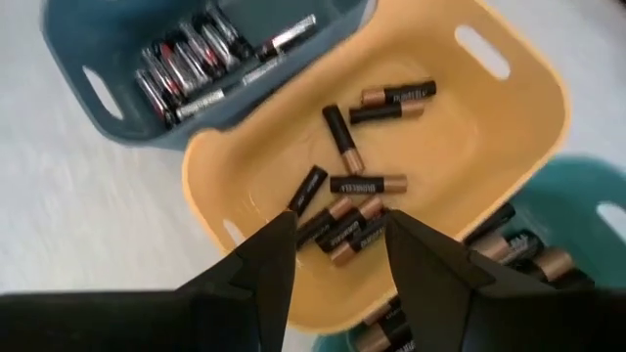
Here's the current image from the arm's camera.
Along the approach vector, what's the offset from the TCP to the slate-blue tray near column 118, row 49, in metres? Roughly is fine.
Approximately 0.11m.
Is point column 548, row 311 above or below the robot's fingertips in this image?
Below.
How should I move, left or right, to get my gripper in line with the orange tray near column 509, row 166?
Right.
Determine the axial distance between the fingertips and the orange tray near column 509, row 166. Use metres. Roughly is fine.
Approximately 0.04m.
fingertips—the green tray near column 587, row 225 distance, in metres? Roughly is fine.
Approximately 0.13m.
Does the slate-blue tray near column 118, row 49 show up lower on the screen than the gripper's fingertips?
No.
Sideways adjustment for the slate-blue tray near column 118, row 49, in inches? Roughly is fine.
5in left.
